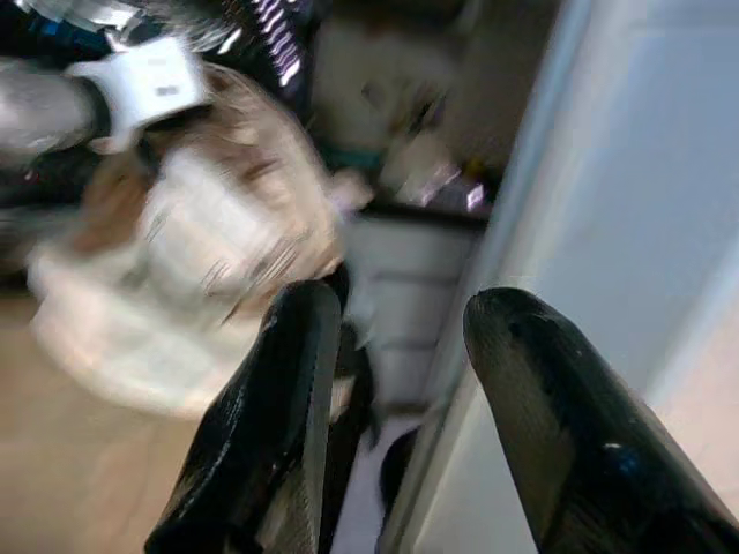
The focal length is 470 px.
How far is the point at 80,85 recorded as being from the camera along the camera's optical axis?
298 millimetres

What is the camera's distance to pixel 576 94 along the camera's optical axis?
35.5cm

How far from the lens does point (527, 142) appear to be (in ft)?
1.255

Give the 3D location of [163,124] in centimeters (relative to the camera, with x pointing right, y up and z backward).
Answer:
(-14.9, 10.6, -33.6)

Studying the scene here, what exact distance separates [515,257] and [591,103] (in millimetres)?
129

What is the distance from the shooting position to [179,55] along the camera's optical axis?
317mm

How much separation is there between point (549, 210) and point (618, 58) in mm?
116

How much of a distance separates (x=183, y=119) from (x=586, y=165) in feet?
0.988

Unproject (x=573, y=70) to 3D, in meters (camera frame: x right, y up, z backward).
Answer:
(0.156, 0.154, -0.356)

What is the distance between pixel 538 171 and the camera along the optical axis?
0.373 m

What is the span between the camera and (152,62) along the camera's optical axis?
31.3 cm

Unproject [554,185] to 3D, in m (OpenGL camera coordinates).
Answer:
(0.146, 0.068, -0.367)

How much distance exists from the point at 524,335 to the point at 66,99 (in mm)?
323

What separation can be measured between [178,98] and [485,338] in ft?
1.000

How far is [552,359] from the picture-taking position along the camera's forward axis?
0.070 meters

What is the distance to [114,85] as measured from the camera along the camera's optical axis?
311 mm

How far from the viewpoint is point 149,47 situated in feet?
1.026

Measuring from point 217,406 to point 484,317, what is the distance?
5.3 cm
